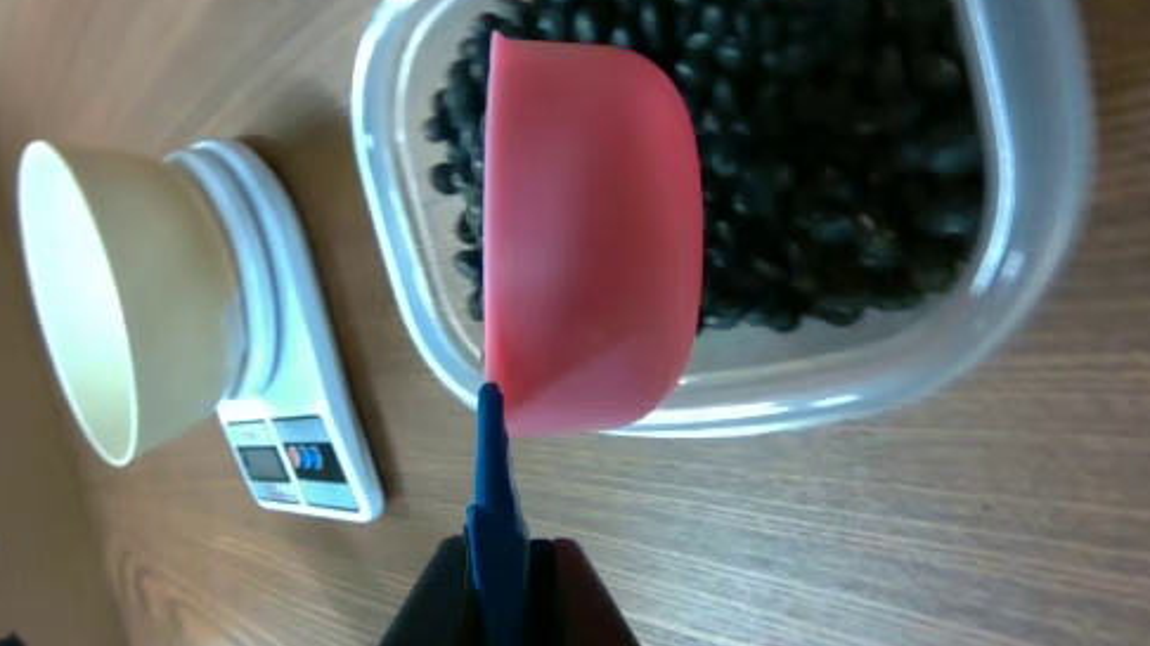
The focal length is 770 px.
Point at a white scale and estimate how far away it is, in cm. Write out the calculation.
Location: (289, 417)
Endpoints: (206, 140), (318, 514)
Size in pixels = √((318 − 206)² + (514 − 140)²) = 390 px
Real size ≈ 21.5 cm
Depth = focal length × real size ÷ size in pixels = 770 × 21.5 ÷ 390 = 42.4 cm
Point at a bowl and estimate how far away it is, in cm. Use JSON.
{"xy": [767, 382], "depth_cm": 14.3}
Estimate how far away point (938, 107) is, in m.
0.13
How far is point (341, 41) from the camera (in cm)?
34.2
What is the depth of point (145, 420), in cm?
34.8
